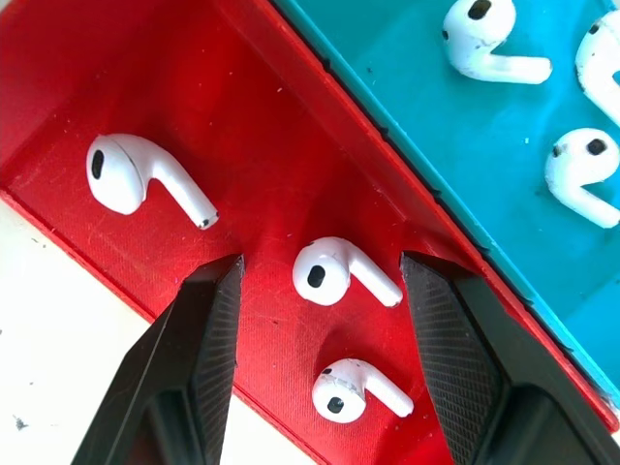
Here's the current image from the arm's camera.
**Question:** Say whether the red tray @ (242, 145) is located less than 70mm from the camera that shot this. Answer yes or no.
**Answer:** no

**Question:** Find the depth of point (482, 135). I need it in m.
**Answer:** approximately 0.114m

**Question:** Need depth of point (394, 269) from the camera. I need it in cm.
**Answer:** approximately 12.1cm

